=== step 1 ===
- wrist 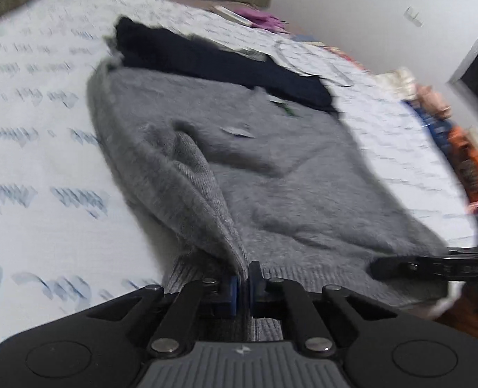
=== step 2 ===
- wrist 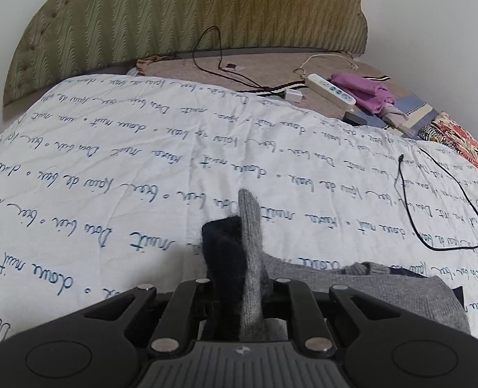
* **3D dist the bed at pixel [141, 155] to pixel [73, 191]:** 103 mm
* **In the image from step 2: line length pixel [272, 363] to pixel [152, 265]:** 206 mm
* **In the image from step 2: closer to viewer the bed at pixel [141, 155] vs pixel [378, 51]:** the bed at pixel [141, 155]
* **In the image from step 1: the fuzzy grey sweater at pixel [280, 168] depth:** 261 mm
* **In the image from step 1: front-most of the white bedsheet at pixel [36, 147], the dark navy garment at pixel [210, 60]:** the white bedsheet
